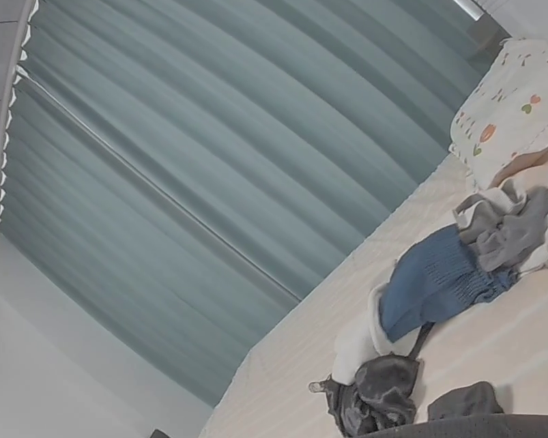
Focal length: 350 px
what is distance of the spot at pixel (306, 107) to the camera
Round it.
It's roughly 171 centimetres from the lens.
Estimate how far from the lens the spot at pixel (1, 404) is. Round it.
228 centimetres from the camera.
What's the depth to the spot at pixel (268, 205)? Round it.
Its depth is about 198 centimetres.
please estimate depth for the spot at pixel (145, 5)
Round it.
Somewhere near 179 centimetres.
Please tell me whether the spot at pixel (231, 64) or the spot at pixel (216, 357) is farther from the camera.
the spot at pixel (216, 357)
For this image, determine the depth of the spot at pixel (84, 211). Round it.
Close to 252 centimetres.
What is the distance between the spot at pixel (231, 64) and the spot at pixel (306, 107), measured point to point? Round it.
approx 44 centimetres
